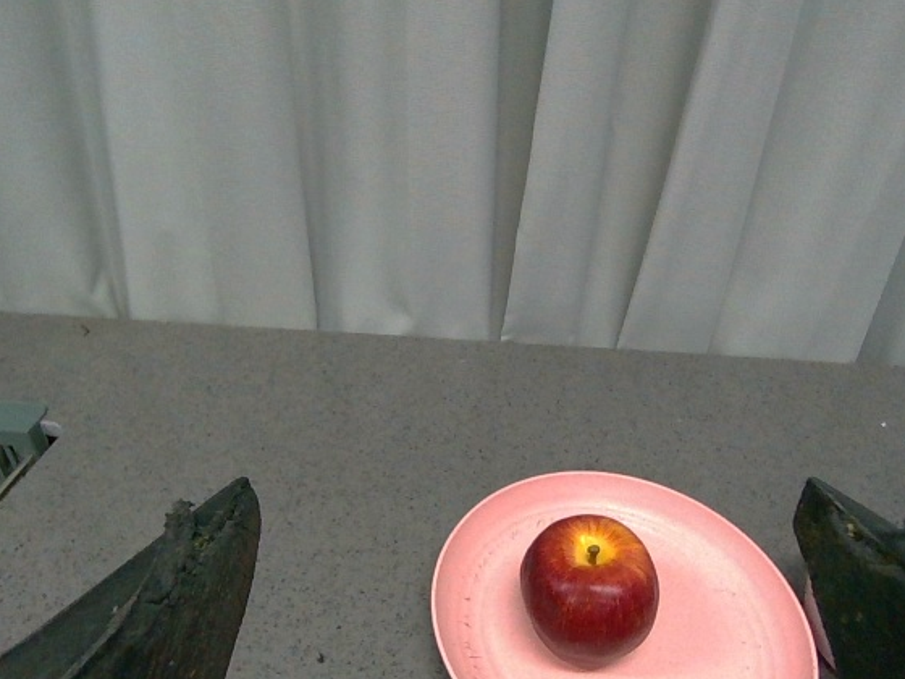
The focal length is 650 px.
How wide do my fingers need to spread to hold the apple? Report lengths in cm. 7.4
